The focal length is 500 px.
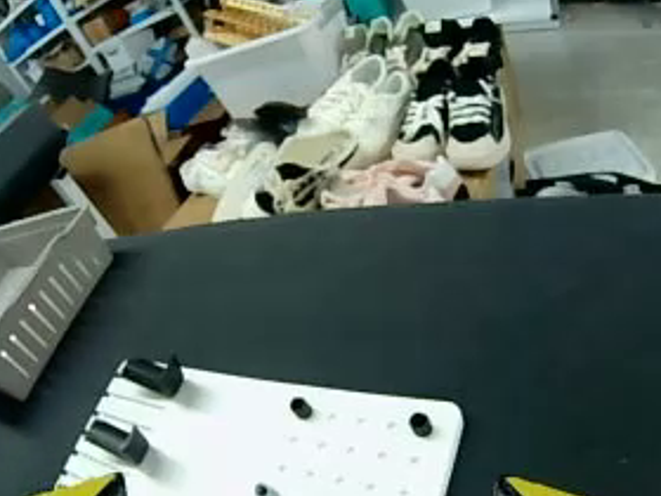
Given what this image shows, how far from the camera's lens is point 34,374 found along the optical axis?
0.464 meters

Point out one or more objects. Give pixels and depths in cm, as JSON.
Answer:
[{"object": "board", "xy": [230, 464], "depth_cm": 29.6}]

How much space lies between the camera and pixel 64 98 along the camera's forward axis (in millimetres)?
3744

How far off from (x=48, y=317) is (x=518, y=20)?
4.225 ft

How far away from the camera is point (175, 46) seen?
11.150 feet

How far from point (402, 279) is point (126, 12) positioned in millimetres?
4050

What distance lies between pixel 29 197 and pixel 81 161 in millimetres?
352

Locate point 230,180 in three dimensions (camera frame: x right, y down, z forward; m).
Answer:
(-0.215, -0.148, 1.058)

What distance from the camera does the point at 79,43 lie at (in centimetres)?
363.1

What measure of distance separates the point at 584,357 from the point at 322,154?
2.299 feet

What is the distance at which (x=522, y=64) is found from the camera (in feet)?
7.129

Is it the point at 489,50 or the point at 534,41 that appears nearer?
the point at 489,50

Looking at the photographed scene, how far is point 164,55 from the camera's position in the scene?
3.360 metres

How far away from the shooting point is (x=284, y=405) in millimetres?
316

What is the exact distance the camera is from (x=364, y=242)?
421mm

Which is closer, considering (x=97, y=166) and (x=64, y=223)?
(x=64, y=223)

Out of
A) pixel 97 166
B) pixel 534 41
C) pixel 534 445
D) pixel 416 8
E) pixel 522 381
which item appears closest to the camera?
pixel 534 445

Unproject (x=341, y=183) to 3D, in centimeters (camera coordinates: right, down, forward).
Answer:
(1.8, -11.2, 85.3)
